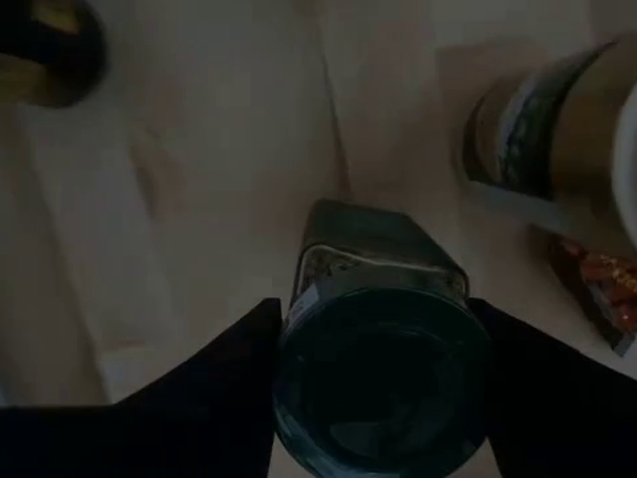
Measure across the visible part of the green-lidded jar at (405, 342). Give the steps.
True size ≈ 3.9 cm
Edge pixels: (283, 336), (487, 347)
Apparent size = √((487 − 283)² + (347 − 336)²) = 204 px
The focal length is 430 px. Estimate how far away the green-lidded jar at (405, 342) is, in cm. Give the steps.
Depth = focal length × true size ÷ apparent size = 430 × 3.9 ÷ 204 = 8.2 cm
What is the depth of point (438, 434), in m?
0.084
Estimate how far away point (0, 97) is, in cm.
14.0
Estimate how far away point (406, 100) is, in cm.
18.7
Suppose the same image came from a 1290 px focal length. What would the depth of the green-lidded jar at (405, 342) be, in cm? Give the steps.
Depth = focal length × true size ÷ apparent size = 1290 × 3.9 ÷ 204 = 24.7 cm
